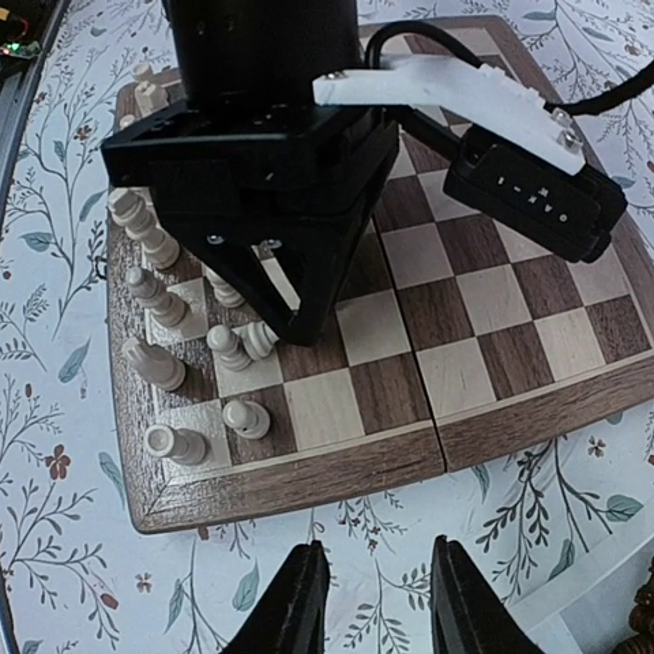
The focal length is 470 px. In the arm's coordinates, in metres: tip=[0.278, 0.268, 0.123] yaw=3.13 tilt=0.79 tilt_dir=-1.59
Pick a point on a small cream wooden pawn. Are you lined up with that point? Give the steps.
Small cream wooden pawn: pixel (181, 446)
Spot straight below the gripper: (373, 522)
Gap right in the image ≈ -0.074 m
Gap up in the image ≈ 0.031 m
Image right, in the arm's axes = (cos(yaw), sin(yaw)) = (cos(3.13), sin(3.13)) = (-1.000, 0.012)
Image up, in the arm's axes = (-sin(yaw), cos(yaw)) = (-0.012, -1.000)
Move = gap right × image right + gap up × image up = -0.074 × (-1.000, 0.012) + 0.031 × (-0.012, -1.000) = (0.074, -0.032) m
Goal = tip + move = (0.278, 0.268) + (0.074, -0.032) = (0.352, 0.236) m
Distance to move = √(0.074² + (-0.032)²) = 0.081 m
Lined up (within 0.02 m)? 0.081 ≥ 0.02, so no
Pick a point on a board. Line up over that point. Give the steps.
Board: pixel (469, 348)
Spot straight below the gripper: (373, 522)
Gap right in the image ≈ 0.044 m
Gap up in the image ≈ 0.076 m
Image right, in the arm's axes = (cos(yaw), sin(yaw)) = (cos(3.13), sin(3.13)) = (-1.000, 0.012)
Image up, in the arm's axes = (-sin(yaw), cos(yaw)) = (-0.012, -1.000)
Move = gap right × image right + gap up × image up = 0.044 × (-1.000, 0.012) + 0.076 × (-0.012, -1.000) = (-0.045, -0.075) m
Goal = tip + move = (0.278, 0.268) + (-0.045, -0.075) = (0.233, 0.193) m
Distance to move = √((-0.045)² + (-0.075)²) = 0.087 m
Already lined up (within 0.02 m)? 0.087 ≥ 0.02, so no
